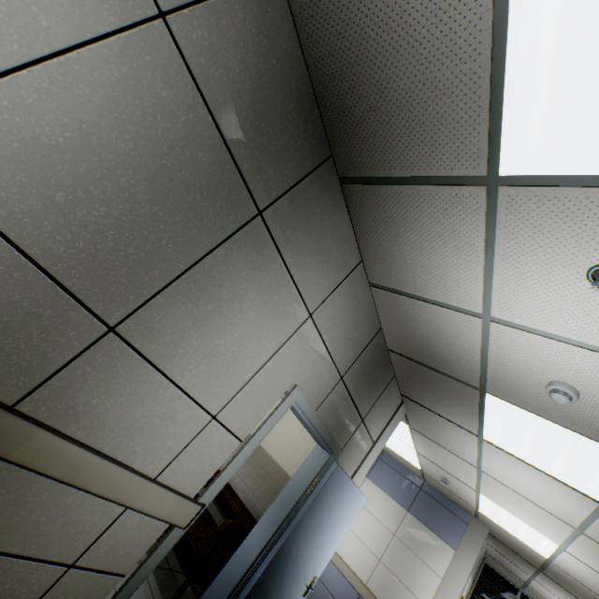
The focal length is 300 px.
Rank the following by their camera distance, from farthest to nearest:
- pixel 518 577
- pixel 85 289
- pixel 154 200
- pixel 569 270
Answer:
pixel 518 577
pixel 569 270
pixel 154 200
pixel 85 289

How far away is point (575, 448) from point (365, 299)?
2.02 metres

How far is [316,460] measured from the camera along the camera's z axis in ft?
10.5

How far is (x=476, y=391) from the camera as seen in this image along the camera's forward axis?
9.07 ft

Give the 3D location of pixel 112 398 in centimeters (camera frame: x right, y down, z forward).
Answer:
(-94, 50, 152)

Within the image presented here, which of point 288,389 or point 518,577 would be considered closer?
point 288,389

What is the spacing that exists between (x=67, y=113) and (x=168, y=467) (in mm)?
1885

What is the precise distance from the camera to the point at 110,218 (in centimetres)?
130

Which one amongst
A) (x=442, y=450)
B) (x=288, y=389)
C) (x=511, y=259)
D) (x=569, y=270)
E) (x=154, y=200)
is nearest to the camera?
(x=154, y=200)

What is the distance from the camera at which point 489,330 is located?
85.2 inches

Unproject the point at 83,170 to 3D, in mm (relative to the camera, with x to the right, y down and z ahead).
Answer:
(-860, -513, 1194)

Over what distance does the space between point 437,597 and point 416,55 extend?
288 inches

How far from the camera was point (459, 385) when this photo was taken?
2.89 m

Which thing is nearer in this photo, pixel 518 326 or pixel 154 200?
pixel 154 200

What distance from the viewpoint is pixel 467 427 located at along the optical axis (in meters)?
3.36

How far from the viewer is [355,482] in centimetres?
378

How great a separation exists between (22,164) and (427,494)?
7.57 metres

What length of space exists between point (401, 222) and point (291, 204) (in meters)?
0.75

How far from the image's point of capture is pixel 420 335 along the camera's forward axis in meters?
2.76

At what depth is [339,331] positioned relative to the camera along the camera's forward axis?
106 inches

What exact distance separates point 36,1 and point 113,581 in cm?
284

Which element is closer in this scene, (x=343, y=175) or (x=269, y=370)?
(x=343, y=175)

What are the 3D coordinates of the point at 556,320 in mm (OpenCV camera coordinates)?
(1488, 122, 1734)
